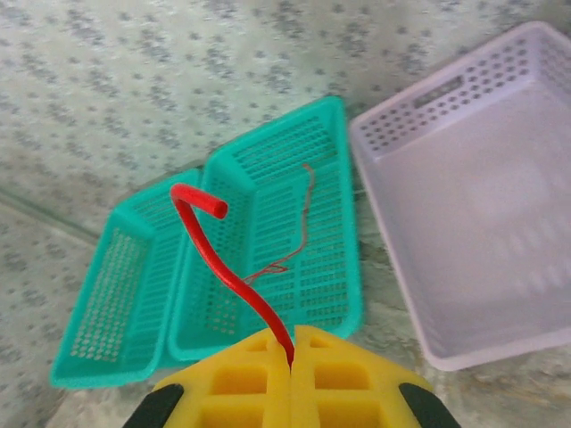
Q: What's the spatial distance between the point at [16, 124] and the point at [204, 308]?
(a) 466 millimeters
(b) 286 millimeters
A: a
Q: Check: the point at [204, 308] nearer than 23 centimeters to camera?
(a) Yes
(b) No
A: b
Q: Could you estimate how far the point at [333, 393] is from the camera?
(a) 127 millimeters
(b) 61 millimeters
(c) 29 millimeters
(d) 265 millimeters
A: b
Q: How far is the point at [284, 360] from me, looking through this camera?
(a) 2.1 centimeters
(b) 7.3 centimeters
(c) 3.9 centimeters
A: b
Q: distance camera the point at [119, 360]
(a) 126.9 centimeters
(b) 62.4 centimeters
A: b
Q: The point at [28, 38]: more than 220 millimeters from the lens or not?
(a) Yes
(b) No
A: a
